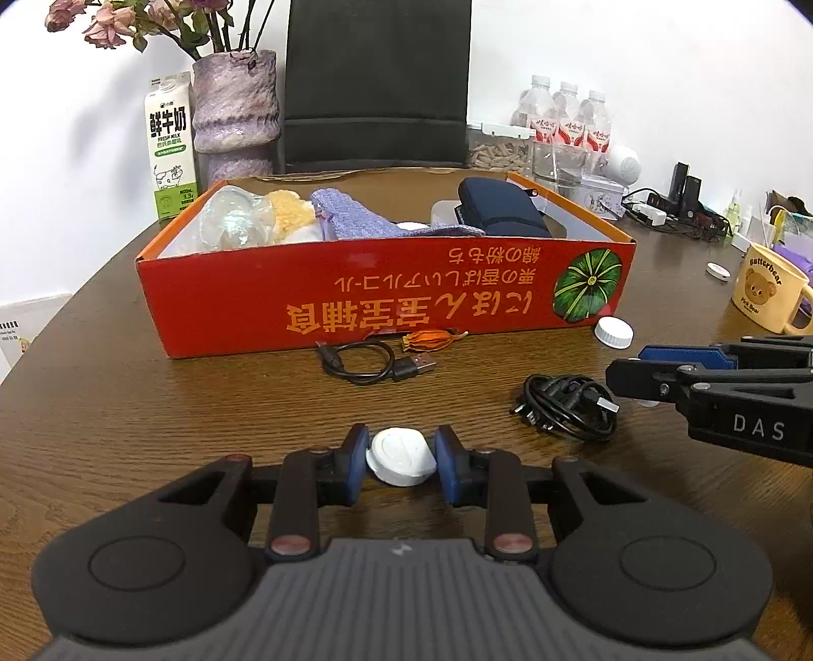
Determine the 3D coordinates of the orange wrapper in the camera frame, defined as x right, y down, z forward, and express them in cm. 1.8, 0.0, 23.2
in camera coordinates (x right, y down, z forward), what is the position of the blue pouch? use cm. 8.2, -10.9, 28.9
